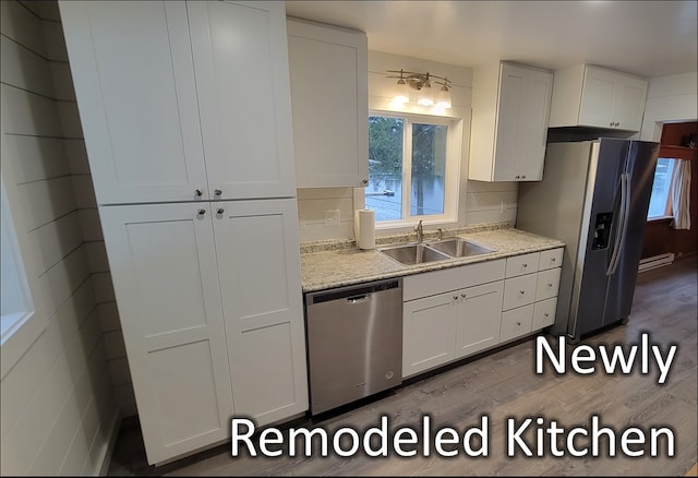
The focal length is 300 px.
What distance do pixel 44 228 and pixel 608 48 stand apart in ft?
10.3

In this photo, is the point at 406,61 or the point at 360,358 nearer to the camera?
the point at 360,358

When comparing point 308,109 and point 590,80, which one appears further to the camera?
point 590,80

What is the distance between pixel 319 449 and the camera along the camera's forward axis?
151 cm

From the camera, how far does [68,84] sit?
1361 mm

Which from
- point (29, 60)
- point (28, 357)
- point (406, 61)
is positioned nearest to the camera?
point (28, 357)

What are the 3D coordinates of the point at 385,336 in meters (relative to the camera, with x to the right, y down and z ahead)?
(0.21, 0.57, 1.79)

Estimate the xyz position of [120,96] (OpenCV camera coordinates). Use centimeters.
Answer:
(-83, -51, 110)

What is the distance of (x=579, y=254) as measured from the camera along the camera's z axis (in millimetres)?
2309

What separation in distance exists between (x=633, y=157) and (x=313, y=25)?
8.05ft

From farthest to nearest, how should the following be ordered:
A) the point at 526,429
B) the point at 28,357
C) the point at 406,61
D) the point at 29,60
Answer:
the point at 406,61 → the point at 526,429 → the point at 29,60 → the point at 28,357

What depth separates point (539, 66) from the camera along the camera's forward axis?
7.53 feet

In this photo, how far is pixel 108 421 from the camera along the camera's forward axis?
1.53 m

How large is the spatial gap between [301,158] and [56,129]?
1.08 metres

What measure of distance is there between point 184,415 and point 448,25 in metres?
2.37

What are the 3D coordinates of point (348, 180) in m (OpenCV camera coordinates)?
(0.00, -0.35, 1.82)

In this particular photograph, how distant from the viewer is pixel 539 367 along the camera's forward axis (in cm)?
216

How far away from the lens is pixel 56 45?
4.35 feet

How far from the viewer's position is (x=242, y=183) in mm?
1311

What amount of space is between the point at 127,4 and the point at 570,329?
3.28 metres

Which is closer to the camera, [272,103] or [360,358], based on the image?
[272,103]

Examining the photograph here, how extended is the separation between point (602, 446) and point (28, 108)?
291cm

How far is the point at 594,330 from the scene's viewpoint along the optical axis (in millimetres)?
2561
